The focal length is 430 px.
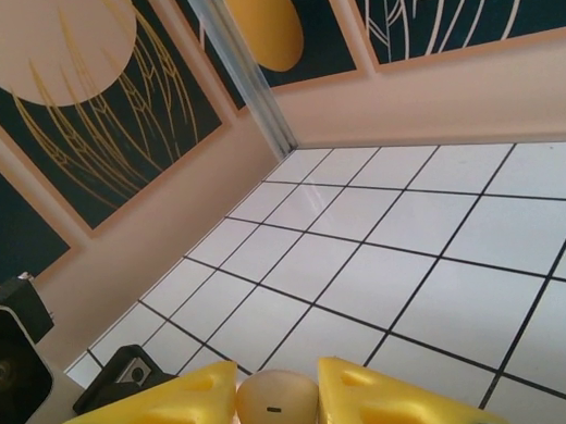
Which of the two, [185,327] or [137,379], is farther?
[185,327]

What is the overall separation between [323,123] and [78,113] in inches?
16.52

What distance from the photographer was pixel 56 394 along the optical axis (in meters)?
0.156

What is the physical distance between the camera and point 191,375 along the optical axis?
8.0 cm

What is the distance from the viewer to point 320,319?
449 mm

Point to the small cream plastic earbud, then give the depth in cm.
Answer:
(274, 398), 8.5 cm

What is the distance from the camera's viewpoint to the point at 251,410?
8.5 cm

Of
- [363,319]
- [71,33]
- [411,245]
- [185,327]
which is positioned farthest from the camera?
[71,33]

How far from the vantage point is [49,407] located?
152 millimetres

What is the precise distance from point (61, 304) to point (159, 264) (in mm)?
169

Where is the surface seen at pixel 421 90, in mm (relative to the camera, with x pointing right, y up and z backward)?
(197, 173, -624)

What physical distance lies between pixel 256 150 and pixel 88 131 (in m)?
0.325

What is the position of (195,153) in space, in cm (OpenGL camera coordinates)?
(-16.1, 10.7, -78.7)

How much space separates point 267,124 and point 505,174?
0.487 metres

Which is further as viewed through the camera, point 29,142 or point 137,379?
point 29,142

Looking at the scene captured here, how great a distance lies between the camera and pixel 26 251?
24.44 inches

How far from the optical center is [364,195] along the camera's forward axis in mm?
597

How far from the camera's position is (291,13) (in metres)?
0.685
